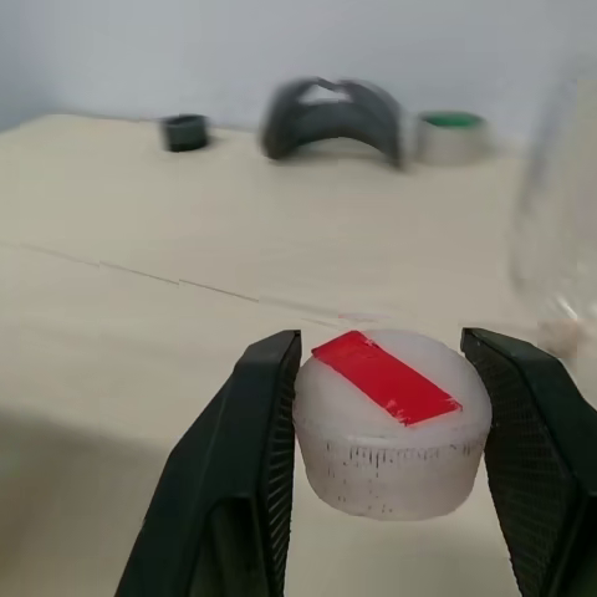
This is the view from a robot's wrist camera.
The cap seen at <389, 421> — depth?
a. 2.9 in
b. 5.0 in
a.
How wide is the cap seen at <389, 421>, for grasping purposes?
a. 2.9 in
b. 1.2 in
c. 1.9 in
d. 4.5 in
b.
